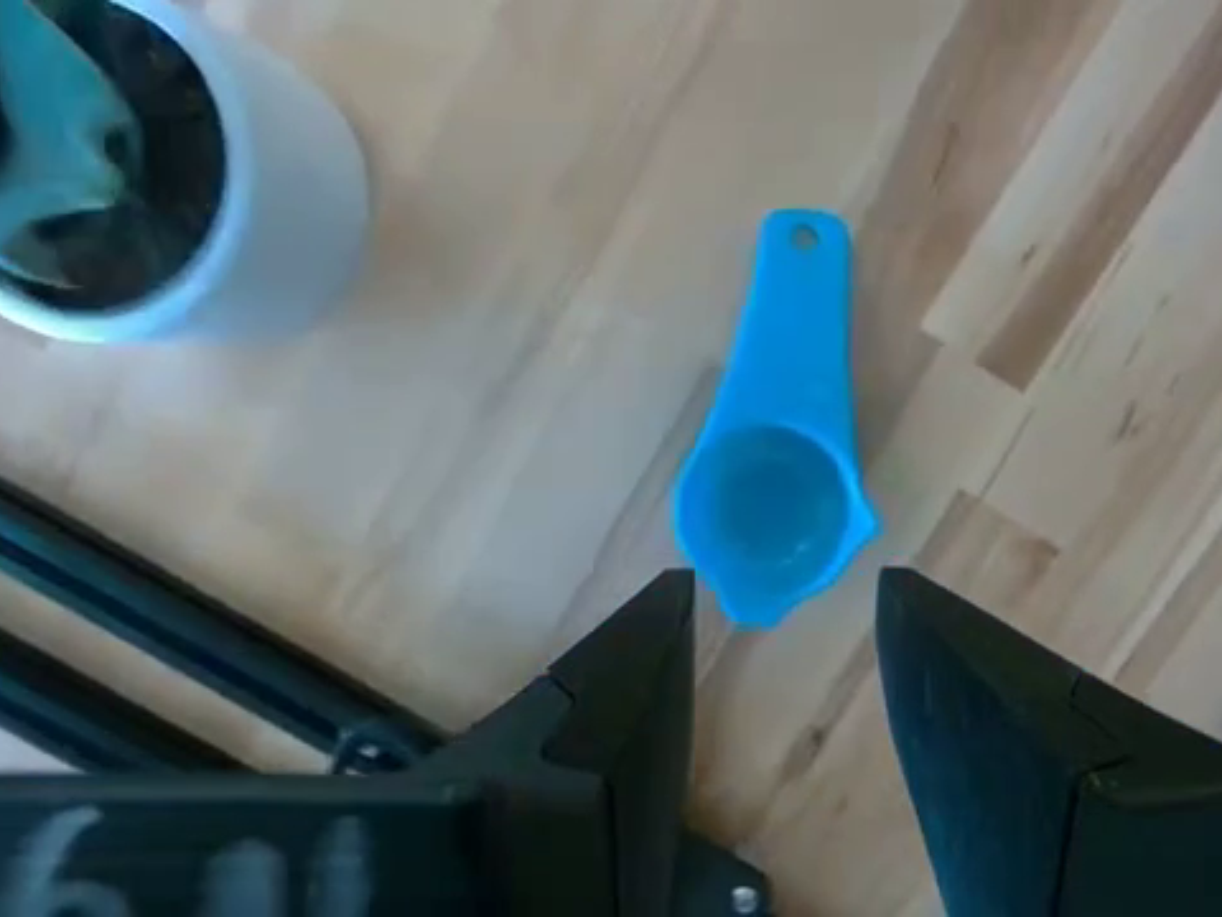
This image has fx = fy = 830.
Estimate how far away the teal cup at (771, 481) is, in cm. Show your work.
Physical size ≈ 11.7 cm
Edge pixels: (752, 265), (784, 618)
Size in the image = √((784 - 752)² + (618 - 265)²) = 354 px
Distance from the camera = focal length × physical size / size in the image = 830 × 11.7 / 354 = 27.4 cm
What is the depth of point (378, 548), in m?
0.307
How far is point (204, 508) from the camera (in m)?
0.306
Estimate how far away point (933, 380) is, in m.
0.290
